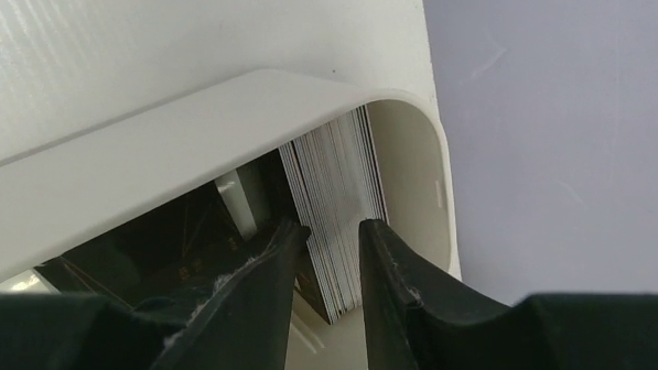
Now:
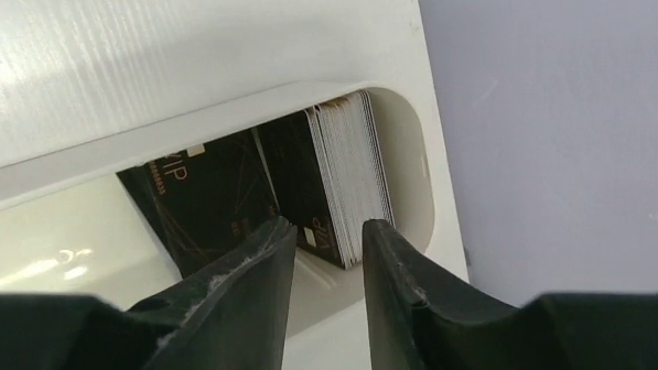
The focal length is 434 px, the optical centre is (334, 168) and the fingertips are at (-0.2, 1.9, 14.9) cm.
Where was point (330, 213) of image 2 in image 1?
[311, 260]
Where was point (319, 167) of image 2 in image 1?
[294, 203]
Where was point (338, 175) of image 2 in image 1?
[322, 211]
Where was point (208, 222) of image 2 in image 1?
[145, 275]
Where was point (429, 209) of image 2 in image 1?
[443, 245]
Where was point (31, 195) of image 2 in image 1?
out of view
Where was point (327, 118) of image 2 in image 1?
[308, 139]
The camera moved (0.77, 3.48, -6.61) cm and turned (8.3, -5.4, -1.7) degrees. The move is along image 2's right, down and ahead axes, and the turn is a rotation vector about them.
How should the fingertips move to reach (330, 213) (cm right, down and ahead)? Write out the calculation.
In image 1: (311, 260)
Lens distortion: small
With the camera's turn undone = (311, 260) rotated by (-8.3, 5.4, 1.7) degrees = (348, 328)
Parallax in y = 328 - 213 = 115 px
Pixels from centre = 328 - 168 = 160 px
Depth = (focal length × move down - pixels from centre × move ahead) / parallax = (434 × 3.48 - 160 × (-6.61)) / 115 = (1510.32 - (-1057.6)) / 115 = 2567.92 / 115 = 22.3 cm
Right of the camera = (x - centre x) × depth / focal length = (330 - 334) × 22.3 / 434 = -0.2 cm
Down from the camera = (y - centre y) × depth / focal length = (213 - 168) × 22.3 / 434 = 2.3 cm
From the fingertips = (right, down, depth) - fingertips = (-0.2, 2.3, 22.3) - (-0.2, 1.9, 14.9) = (0.0, 0.4, 7.4) cm
Between the fingers? no
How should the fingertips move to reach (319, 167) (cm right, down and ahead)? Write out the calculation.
In image 1: (294, 203)
Lens distortion: small
With the camera's turn undone = (294, 203) rotated by (-8.3, 5.4, 1.7) degrees = (333, 267)
Parallax in y = 267 - 167 = 100 px
Pixels from centre = 267 - 168 = 99 px
Depth = (focal length × move down - pixels from centre × move ahead) / parallax = (434 × 3.48 - 99 × (-6.61)) / 100 = (1510.32 - (-654.39)) / 100 = 2164.71 / 100 = 21.6 cm
Right of the camera = (x - centre x) × depth / focal length = (319 - 334) × 21.6 / 434 = -0.7 cm
Down from the camera = (y - centre y) × depth / focal length = (167 - 168) × 21.6 / 434 = 0.0 cm
From the fingertips = (right, down, depth) - fingertips = (-0.7, 0.0, 21.6) - (-0.2, 1.9, 14.9) = (-0.5, -1.9, 6.7) cm
Between the fingers? no
